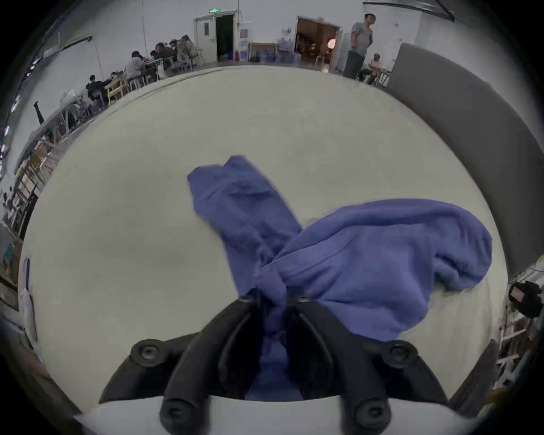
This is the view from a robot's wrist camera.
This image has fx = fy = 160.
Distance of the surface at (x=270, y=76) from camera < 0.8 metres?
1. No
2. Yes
2
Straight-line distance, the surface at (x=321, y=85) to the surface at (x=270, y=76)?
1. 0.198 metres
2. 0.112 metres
1
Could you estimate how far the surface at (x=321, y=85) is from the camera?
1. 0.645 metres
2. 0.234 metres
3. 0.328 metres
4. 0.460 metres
4
